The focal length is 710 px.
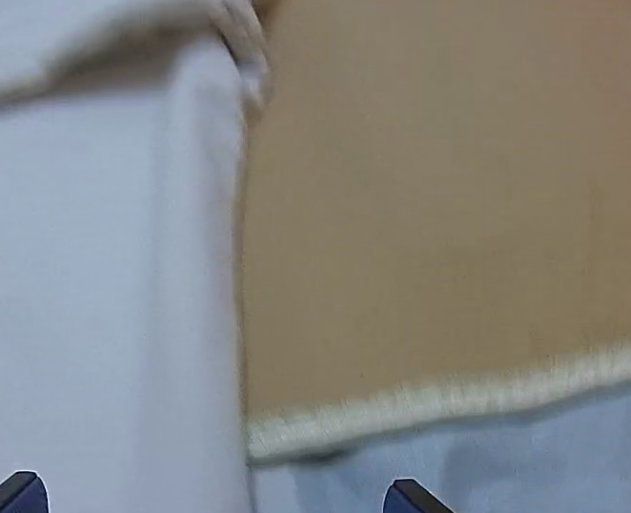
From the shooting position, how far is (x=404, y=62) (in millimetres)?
355

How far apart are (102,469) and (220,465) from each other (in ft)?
0.12

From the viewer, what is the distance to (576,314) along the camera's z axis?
24.5 centimetres

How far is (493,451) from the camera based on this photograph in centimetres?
21.0

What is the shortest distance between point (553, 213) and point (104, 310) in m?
0.18

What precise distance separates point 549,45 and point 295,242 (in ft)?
0.67

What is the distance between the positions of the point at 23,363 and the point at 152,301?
50 mm

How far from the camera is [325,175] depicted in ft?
0.97

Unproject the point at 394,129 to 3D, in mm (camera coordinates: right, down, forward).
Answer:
(36, -58, 318)

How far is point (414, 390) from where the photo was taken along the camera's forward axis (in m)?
0.22

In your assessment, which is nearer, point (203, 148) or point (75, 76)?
point (203, 148)

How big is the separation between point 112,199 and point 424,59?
18.1cm

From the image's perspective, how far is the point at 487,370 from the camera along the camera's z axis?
229 mm

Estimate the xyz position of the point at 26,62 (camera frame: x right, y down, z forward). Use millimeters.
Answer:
(-145, -102, 332)

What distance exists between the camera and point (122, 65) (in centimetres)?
33.3

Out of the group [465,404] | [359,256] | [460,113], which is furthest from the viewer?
[460,113]

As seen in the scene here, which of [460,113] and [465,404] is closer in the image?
[465,404]

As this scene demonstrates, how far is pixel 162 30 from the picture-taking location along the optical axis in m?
0.34

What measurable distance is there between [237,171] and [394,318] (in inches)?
3.74

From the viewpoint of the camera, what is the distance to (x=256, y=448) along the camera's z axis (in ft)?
0.69

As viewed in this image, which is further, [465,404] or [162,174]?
[162,174]

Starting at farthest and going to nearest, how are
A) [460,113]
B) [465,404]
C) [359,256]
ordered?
[460,113], [359,256], [465,404]

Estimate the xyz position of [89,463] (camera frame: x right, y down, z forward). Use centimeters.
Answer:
(-6.9, 6.3, 20.2)
